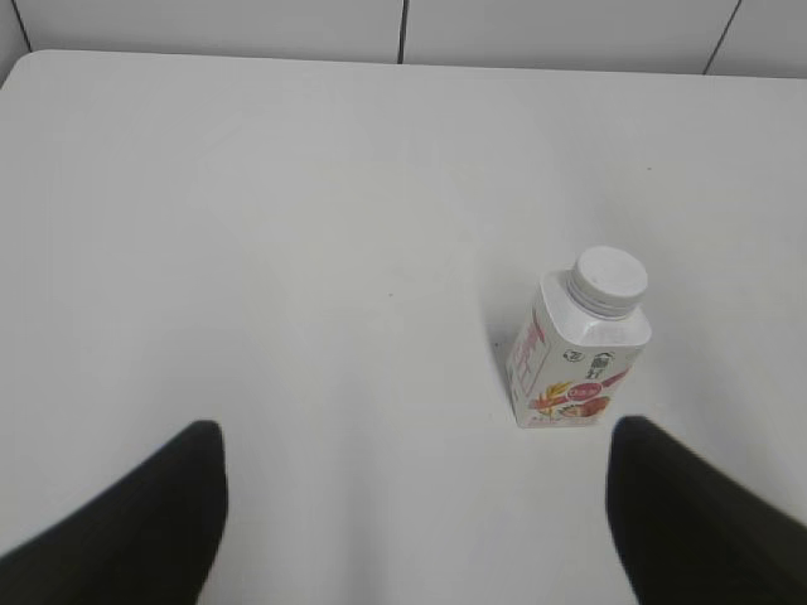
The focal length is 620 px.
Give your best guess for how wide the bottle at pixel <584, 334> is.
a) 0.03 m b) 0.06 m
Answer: b) 0.06 m
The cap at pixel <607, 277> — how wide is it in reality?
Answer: 0.04 m
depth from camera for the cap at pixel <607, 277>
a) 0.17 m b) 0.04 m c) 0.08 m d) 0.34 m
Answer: d) 0.34 m
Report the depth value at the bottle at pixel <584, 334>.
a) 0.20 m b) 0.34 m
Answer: b) 0.34 m
